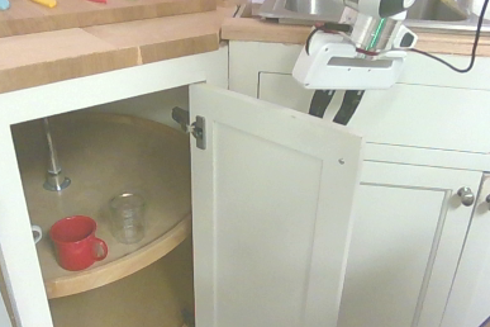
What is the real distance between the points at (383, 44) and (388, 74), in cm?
9.4
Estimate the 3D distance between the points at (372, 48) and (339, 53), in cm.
5.0
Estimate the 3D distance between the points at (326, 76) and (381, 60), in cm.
10.8
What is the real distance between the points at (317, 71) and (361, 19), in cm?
9.2
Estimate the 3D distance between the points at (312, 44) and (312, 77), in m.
0.05
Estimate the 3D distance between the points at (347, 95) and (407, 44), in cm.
11.8
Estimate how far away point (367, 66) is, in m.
0.75
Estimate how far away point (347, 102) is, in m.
0.80
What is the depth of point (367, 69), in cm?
74.9
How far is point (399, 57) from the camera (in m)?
0.77
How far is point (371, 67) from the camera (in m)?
0.75
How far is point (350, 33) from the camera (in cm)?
69.7
